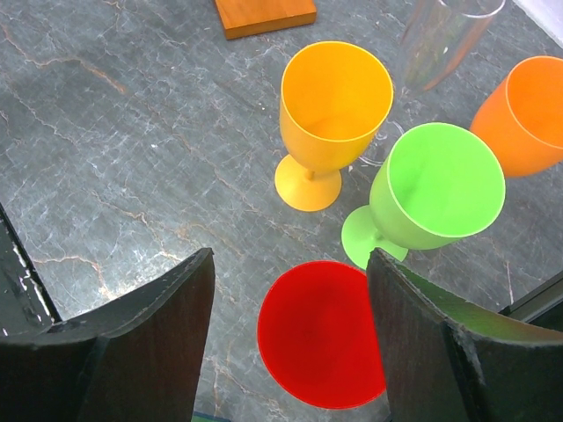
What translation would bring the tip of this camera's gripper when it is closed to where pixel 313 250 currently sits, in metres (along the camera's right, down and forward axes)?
(0.030, 0.024, 0.249)

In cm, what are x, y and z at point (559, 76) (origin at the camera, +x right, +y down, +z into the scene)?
(22.4, -10.8, 29.6)

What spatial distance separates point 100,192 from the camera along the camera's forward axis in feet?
1.330

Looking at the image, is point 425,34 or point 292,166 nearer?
point 425,34

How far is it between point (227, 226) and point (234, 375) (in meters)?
0.146

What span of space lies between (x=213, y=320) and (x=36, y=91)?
0.329 metres

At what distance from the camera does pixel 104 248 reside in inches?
15.22

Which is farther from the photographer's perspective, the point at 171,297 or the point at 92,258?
the point at 92,258

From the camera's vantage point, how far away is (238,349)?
36.3 centimetres

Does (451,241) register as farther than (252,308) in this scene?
No

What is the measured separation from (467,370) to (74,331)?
71 mm

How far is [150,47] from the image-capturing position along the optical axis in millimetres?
468

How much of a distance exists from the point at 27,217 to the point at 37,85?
0.159 meters

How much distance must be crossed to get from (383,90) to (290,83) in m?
0.070

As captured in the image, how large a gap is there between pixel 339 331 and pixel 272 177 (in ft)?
0.725

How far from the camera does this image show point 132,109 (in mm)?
439

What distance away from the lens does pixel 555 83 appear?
0.986 ft

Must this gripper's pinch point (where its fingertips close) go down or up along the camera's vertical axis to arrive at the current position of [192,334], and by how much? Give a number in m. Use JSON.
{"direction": "down", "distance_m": 0.020}

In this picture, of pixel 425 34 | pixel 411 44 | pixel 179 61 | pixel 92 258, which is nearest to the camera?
pixel 425 34

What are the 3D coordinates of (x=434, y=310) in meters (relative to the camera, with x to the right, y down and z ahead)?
(0.034, 0.022, 0.083)

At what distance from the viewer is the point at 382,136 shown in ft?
1.468

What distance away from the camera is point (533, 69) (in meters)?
0.296

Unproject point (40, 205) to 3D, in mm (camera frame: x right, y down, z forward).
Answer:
(-248, -6, 397)

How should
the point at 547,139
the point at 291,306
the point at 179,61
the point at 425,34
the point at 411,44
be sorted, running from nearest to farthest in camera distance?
the point at 291,306, the point at 425,34, the point at 411,44, the point at 547,139, the point at 179,61

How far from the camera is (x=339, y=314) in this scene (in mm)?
244

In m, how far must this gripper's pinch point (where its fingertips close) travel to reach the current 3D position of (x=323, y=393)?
0.104

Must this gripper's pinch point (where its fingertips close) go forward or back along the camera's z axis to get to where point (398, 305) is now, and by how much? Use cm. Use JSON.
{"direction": "back", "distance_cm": 4.5}
